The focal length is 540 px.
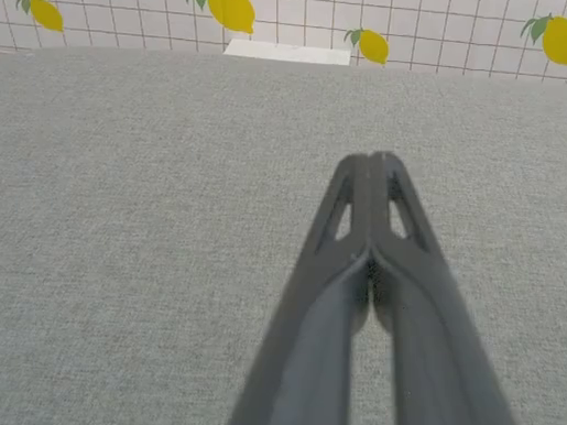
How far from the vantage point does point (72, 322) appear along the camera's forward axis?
0.25 m

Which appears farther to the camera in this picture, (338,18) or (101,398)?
(338,18)

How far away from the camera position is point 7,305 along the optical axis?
0.847 feet

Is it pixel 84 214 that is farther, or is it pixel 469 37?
pixel 469 37

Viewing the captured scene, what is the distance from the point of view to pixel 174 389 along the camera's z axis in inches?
8.89

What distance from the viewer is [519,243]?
0.906 feet

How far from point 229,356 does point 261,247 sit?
0.06 m

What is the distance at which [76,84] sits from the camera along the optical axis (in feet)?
1.38

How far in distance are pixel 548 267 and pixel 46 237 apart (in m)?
0.25

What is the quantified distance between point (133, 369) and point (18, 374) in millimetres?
44

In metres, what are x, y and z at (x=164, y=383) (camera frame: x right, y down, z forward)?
(-0.046, 0.066, 0.228)

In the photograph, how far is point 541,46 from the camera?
886mm

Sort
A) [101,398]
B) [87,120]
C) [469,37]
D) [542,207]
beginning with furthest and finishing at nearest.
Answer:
[469,37] → [87,120] → [542,207] → [101,398]

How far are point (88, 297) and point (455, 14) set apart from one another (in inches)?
32.22

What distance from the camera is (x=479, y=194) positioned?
30.7cm

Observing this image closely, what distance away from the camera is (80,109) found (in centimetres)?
38.8

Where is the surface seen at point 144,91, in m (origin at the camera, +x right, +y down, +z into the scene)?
(-0.103, -0.090, 0.407)

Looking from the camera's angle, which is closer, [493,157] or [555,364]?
[555,364]

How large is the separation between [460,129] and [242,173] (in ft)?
0.51

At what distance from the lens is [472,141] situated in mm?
349

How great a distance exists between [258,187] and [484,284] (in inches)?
5.30

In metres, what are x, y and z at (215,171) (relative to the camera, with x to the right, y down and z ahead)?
(-0.040, -0.025, 0.328)

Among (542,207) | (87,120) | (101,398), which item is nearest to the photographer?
(101,398)
